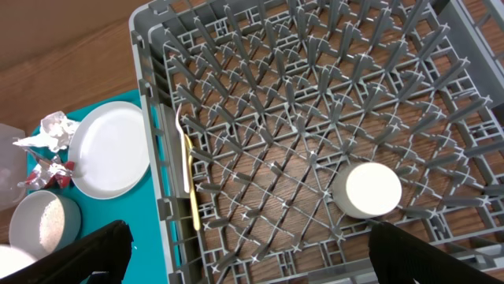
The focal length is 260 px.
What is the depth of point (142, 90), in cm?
39.7
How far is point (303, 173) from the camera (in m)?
0.394
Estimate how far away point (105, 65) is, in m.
0.556
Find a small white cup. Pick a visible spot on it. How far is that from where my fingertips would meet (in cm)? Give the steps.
Where the fingertips would meet: at (249, 235), depth: about 9.5 cm
Small white cup: at (366, 184), depth: about 27.8 cm
Forward = object depth - fingertip depth = 27.8 - 9.5 = 18.3 cm
Right of the fingertips: about 12.8 cm
Down from the fingertips: about 1.3 cm
Total distance = sqrt(forward^2 + right^2 + down^2) = sqrt(18.3^2 + 12.8^2 + 1.3^2) = 22.4 cm
